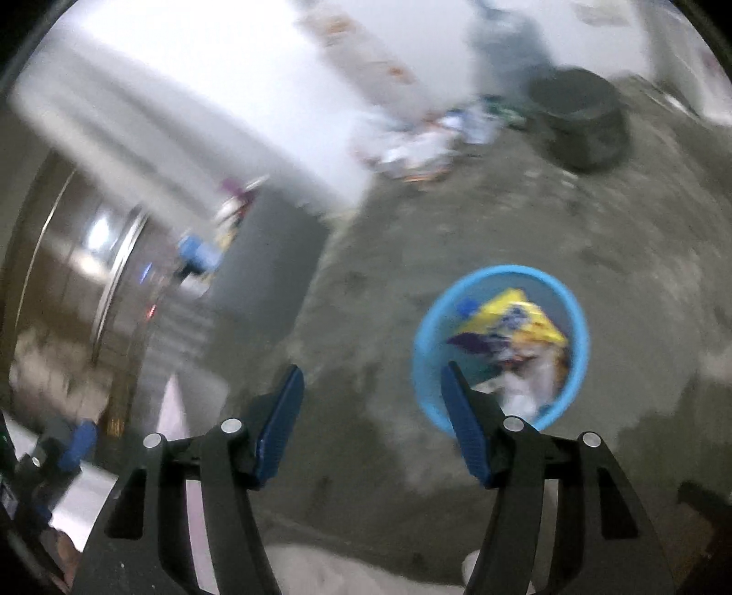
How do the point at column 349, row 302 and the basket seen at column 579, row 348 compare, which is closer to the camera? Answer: the basket seen at column 579, row 348
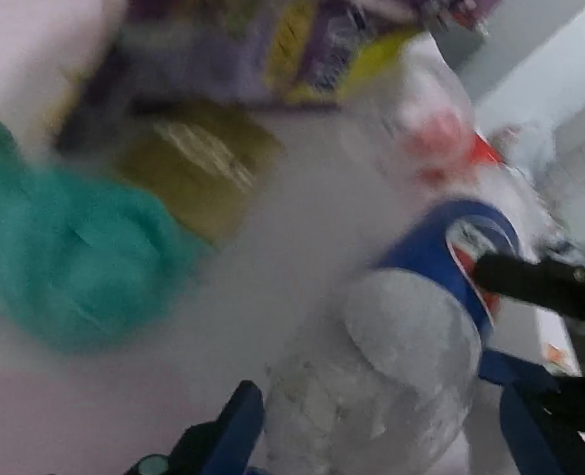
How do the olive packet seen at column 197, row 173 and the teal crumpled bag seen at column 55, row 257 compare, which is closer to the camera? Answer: the teal crumpled bag
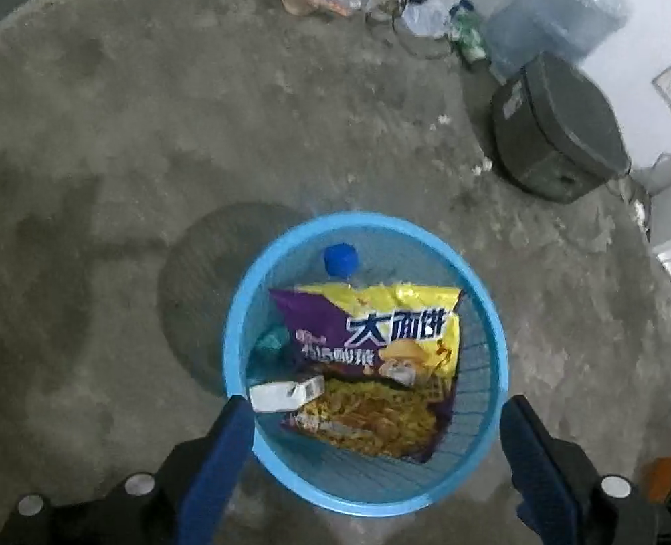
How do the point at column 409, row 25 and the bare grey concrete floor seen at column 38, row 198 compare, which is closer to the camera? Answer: the bare grey concrete floor seen at column 38, row 198
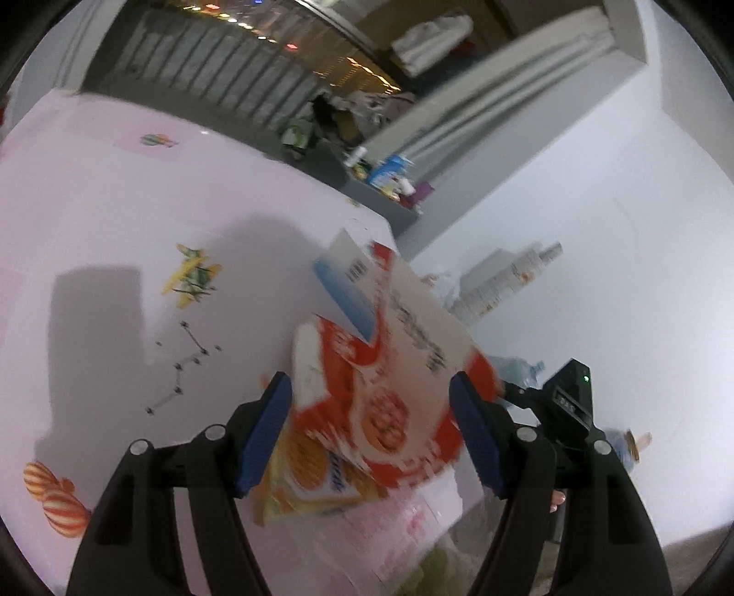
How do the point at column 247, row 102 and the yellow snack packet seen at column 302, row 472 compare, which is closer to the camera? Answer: the yellow snack packet seen at column 302, row 472
